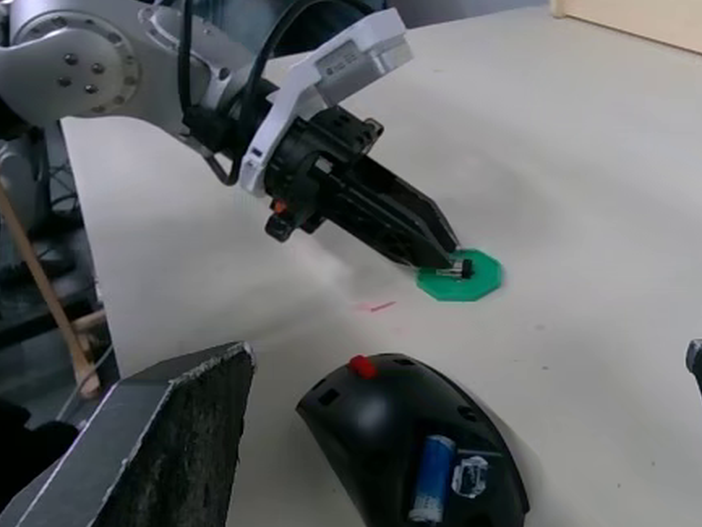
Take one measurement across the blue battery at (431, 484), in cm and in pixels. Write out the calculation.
Actual size ≈ 3.2 cm
Edge pixels: (424, 522), (442, 436)
Size in pixels = √((442 − 424)² + (522 − 436)²) = 88 px
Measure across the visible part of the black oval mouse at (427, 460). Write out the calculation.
Actual size ≈ 5.8 cm
Edge pixels: (353, 503), (491, 423)
Size in pixels = √((491 − 353)² + (503 − 423)²) = 160 px
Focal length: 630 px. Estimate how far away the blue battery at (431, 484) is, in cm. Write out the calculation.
Depth = focal length × actual size ÷ size in pixels = 630 × 3.2 ÷ 88 = 22.9 cm
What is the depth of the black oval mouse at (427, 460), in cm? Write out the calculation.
Depth = focal length × actual size ÷ size in pixels = 630 × 5.8 ÷ 160 = 22.8 cm
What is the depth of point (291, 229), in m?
0.351
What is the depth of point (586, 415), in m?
0.262
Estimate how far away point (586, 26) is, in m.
0.735
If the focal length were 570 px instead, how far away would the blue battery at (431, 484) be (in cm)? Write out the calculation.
Depth = focal length × actual size ÷ size in pixels = 570 × 3.2 ÷ 88 = 20.7 cm
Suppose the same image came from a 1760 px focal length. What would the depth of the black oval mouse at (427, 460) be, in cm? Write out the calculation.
Depth = focal length × actual size ÷ size in pixels = 1760 × 5.8 ÷ 160 = 63.8 cm
